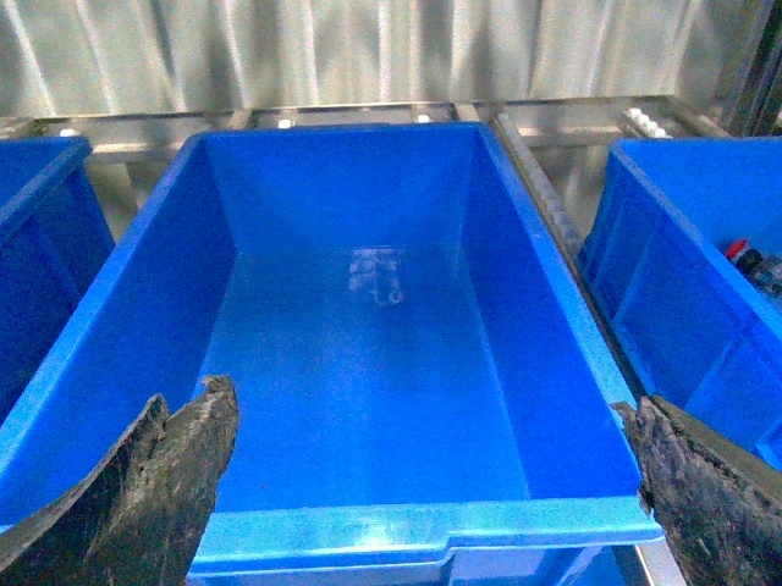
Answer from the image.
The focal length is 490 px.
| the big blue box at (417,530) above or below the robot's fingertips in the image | below |
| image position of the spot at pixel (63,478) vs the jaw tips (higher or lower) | lower |
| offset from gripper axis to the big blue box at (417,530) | right 0.4 centimetres, down 13.2 centimetres |
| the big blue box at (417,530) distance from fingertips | 14.6 centimetres |
